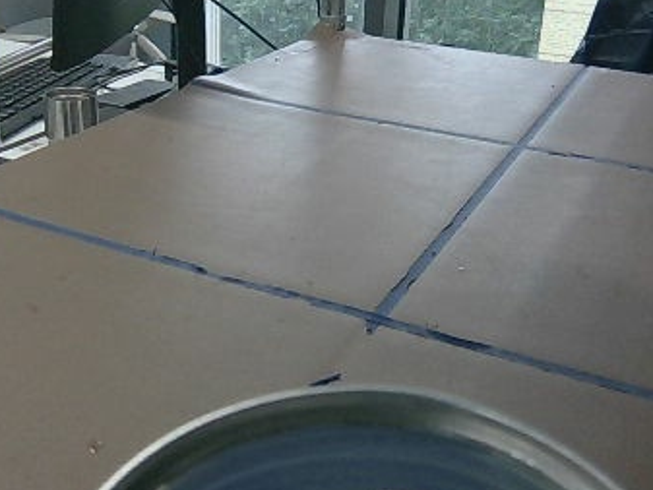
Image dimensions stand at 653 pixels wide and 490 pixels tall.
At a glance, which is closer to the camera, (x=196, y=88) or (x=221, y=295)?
(x=221, y=295)

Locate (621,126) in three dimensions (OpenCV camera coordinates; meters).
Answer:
(0.326, -0.131, 1.009)

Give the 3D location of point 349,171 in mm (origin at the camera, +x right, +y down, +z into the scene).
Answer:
(21, -69, 838)

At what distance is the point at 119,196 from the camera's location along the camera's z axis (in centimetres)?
75.6

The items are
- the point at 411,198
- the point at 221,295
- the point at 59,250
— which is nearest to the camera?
the point at 221,295

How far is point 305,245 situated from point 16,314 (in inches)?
8.72

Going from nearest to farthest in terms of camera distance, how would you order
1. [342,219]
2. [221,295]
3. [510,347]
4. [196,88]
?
[510,347] < [221,295] < [342,219] < [196,88]

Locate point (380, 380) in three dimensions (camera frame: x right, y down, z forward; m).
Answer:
(0.031, 0.078, 0.529)

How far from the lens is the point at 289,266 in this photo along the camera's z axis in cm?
65.3

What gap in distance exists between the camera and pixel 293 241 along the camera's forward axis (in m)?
0.691

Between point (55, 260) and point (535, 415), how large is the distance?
0.348m

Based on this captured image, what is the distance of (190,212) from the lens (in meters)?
0.734

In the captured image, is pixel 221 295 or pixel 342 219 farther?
pixel 342 219

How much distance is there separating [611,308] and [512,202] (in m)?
0.187

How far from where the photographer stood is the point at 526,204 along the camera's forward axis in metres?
0.785

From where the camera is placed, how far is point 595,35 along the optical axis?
7.677ft

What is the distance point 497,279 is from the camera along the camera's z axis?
652 mm

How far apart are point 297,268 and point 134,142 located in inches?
12.13

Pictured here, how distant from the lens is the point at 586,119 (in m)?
1.026

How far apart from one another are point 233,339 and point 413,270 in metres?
0.162

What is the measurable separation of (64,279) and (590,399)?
34.8 centimetres

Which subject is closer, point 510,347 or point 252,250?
point 510,347

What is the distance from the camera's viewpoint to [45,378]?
510mm
